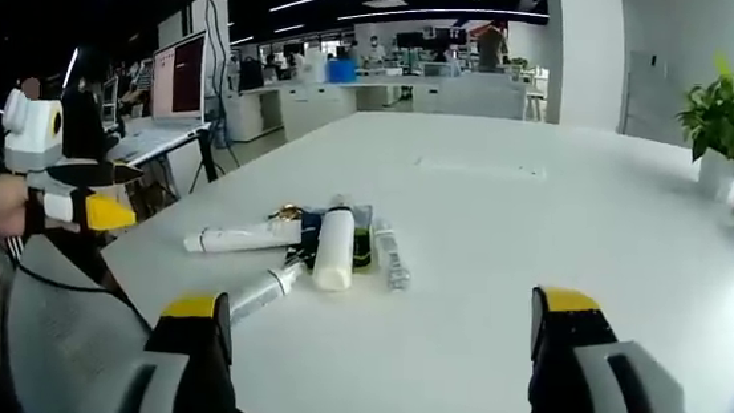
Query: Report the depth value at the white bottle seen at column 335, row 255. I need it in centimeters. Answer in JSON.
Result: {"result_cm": 29.7}
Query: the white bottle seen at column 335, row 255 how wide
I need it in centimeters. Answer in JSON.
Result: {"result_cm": 3.8}
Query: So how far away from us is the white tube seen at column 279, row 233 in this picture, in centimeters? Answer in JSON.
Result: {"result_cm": 38.1}
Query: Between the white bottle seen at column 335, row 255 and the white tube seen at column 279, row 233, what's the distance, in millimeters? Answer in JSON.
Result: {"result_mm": 128}
